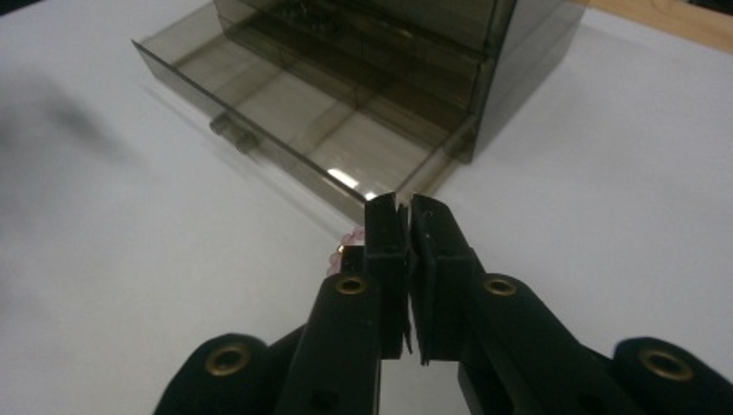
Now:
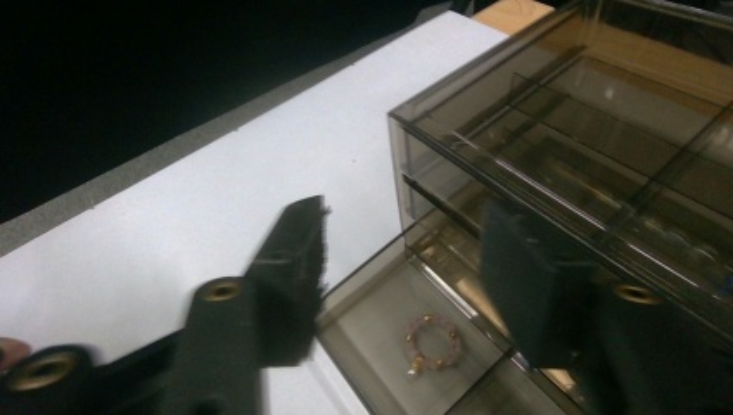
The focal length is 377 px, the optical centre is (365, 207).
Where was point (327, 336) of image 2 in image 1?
[166, 79]
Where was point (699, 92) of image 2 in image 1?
out of view
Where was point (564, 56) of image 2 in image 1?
out of view
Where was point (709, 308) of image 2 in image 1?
on the gripper
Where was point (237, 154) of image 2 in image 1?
out of view
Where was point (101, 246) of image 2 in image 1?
out of view
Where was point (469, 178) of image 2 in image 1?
out of view
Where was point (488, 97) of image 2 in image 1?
out of view
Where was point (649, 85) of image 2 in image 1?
out of view
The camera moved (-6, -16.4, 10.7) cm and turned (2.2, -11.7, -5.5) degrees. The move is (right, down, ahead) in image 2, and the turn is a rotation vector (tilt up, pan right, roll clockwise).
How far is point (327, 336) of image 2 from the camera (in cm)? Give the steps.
In image 1: (166, 79)
Lens distortion: small
With the camera's turn undone = (166, 79) rotated by (-2.2, 11.7, 5.5) degrees = (269, 91)
Parallax in y = 91 - 336 = -245 px
Pixels from centre = 91 - 207 = -116 px
Depth = (focal length × move down - pixels from centre × move ahead) / parallax = (377 × (-16.4) - (-116) × 10.7) / (-245) = (-6182.8 - (-1241.2)) / (-245) = -4941.6 / (-245) = 20.2 cm
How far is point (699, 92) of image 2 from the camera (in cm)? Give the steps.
In image 1: out of view, so can't triangulate
Estimated depth ≈ 17.1 cm
